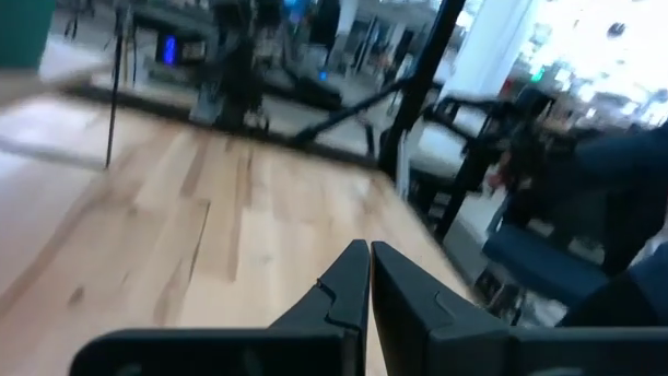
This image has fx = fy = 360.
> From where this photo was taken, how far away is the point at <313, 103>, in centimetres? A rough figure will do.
118 centimetres.
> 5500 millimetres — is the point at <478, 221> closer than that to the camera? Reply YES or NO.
YES.
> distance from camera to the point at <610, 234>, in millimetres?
1846 millimetres.
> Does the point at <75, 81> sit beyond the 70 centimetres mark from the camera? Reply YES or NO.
NO.
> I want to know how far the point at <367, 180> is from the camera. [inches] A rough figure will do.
32 inches.
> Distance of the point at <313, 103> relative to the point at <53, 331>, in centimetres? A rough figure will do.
101 centimetres.
